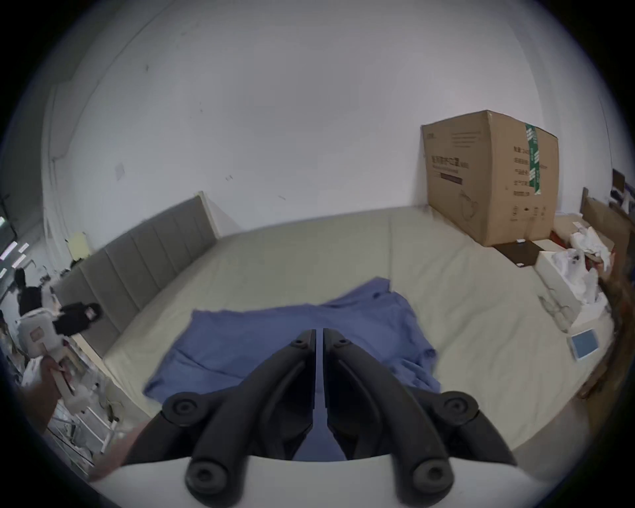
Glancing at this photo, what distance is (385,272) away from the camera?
53.8 cm

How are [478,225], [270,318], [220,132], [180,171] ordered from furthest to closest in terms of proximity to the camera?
[180,171], [220,132], [478,225], [270,318]

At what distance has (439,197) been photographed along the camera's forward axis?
86.7 centimetres

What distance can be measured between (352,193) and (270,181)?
0.522m

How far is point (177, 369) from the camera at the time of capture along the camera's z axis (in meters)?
0.326

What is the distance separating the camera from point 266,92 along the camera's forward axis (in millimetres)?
823

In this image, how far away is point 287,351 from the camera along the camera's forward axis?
0.272 feet

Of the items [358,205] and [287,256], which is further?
[358,205]

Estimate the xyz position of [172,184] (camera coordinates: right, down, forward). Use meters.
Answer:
(-1.169, -0.568, 1.157)

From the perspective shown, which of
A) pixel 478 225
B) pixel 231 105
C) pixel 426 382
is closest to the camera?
pixel 426 382

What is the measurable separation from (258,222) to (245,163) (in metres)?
0.415

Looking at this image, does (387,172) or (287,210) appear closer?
(387,172)

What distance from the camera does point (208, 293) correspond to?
0.634 m

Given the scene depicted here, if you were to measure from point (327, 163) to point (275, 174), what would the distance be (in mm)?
325

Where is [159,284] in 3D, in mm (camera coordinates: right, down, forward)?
(-822, 160, 748)

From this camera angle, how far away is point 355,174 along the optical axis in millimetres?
1038

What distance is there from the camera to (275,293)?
56.1 cm

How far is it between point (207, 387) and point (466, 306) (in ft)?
2.022

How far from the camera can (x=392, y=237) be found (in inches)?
28.59

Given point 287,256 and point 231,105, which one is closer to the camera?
point 287,256

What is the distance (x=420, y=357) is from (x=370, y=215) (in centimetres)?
85.8

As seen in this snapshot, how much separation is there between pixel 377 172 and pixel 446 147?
44.0 centimetres

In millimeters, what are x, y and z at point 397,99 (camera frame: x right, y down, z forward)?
(461, -889, 774)
